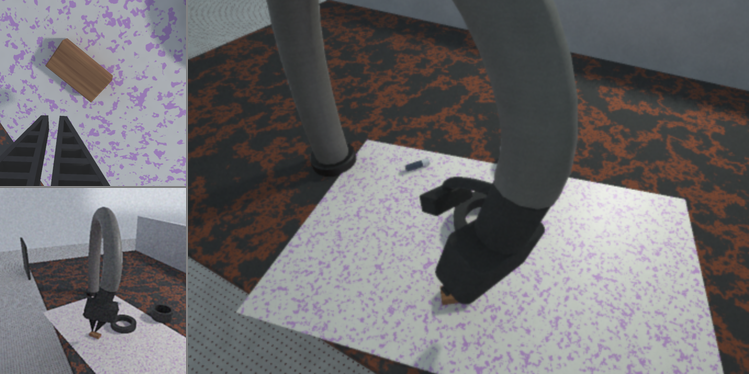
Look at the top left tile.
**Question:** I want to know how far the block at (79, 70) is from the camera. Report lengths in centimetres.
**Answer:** I'd say 13.9 centimetres.

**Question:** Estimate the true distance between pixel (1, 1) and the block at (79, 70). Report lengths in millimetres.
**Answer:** About 84 millimetres, straight-line.

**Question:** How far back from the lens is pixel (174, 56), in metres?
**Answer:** It's about 0.140 metres away.

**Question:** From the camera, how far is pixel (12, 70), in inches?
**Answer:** I'd say 6.5 inches.

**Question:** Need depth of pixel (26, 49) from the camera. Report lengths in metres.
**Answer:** Its depth is about 0.154 metres.

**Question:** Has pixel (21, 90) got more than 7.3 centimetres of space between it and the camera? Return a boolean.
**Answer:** true

